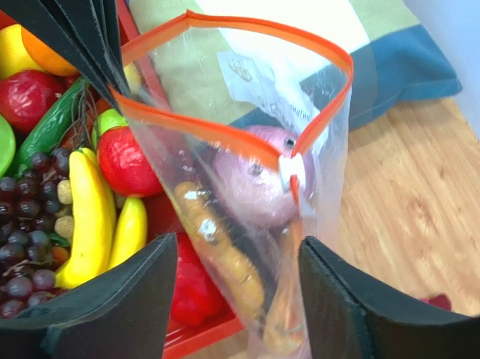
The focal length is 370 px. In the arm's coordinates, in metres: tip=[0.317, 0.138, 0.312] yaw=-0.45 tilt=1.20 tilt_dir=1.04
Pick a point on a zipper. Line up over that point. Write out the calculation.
Zipper: pixel (201, 132)
Spot straight below the gripper: (193, 292)
Gap right in the image ≈ -0.013 m, ignoring height (the point only appears right of the landing spot because of the viewpoint)
Gap up in the image ≈ 0.062 m
Image right, in the arm's axes = (cos(yaw), sin(yaw)) = (cos(-0.45), sin(-0.45)) = (0.900, -0.435)
Image up, in the arm's axes = (-sin(yaw), cos(yaw)) = (0.435, 0.900)
Move = gap right × image right + gap up × image up = -0.013 × (0.900, -0.435) + 0.062 × (0.435, 0.900) = (0.015, 0.061) m
Goal = tip + move = (0.317, 0.138) + (0.015, 0.061) = (0.332, 0.199) m
Length of the move = √(0.015² + 0.061²) = 0.063 m
Lined up to begin with (within 0.02 m)? 0.063 ≥ 0.02, so no
